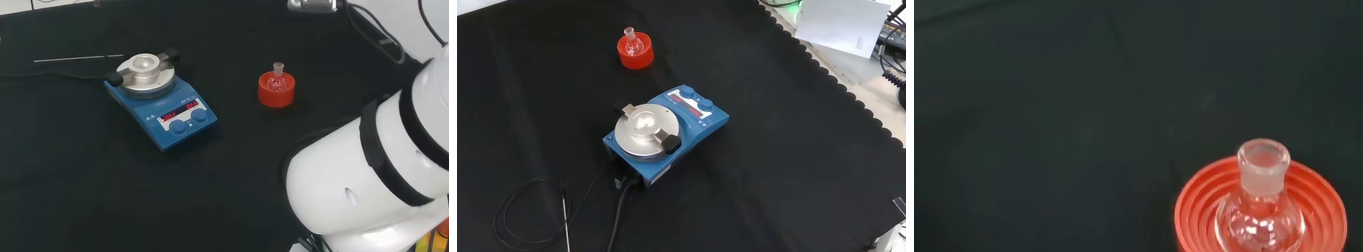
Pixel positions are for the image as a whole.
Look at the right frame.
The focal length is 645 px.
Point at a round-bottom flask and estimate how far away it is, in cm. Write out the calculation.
Location: (1261, 222)
Edges: (1219, 204), (1294, 204)
Apparent span = 1294 − 1219 = 75 px
Real span ≈ 4.1 cm
Depth = focal length × real span / apparent span = 645 × 4.1 / 75 = 35.3 cm
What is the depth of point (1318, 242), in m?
0.360
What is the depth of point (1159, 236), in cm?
43.2
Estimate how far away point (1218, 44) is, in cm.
54.6
